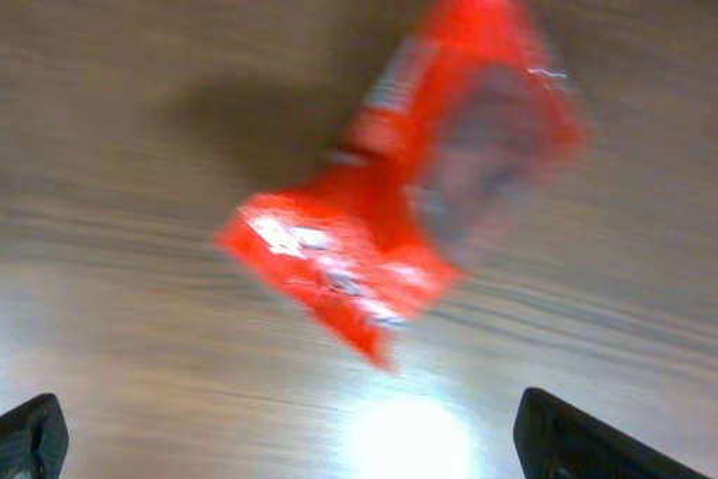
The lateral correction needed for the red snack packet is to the right.
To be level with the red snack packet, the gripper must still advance 9.8 cm.
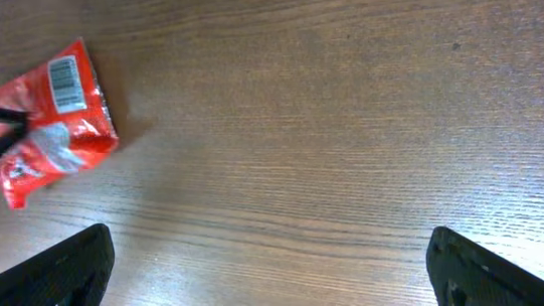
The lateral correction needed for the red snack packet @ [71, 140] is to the left.
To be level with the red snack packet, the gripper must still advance 18.1 cm.
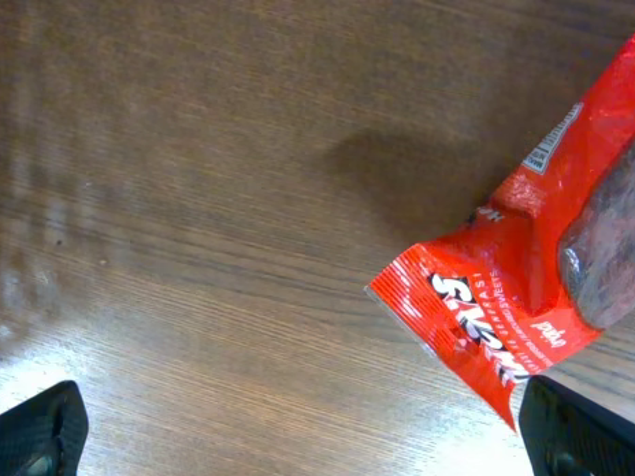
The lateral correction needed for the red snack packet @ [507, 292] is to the right.
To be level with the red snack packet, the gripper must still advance 8.3 cm.
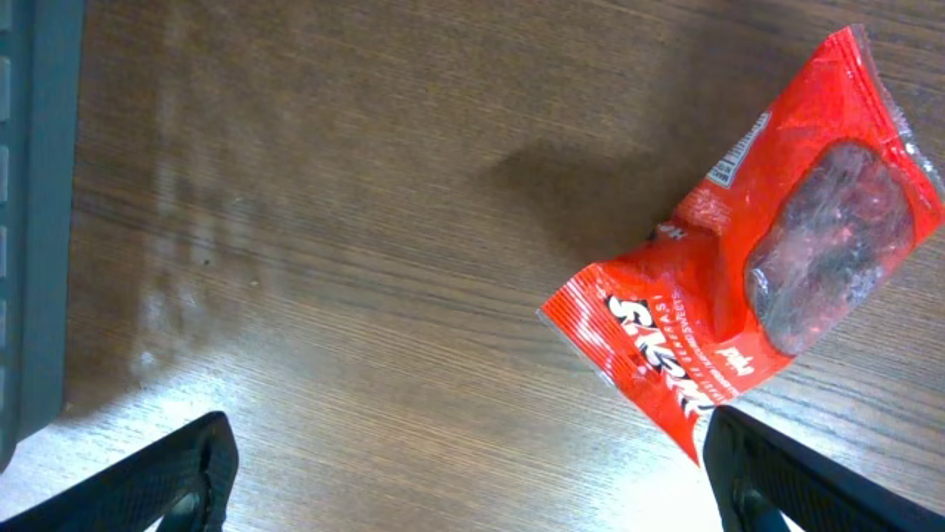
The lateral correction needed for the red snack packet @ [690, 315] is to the right.
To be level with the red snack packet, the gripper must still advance 8.3 cm.
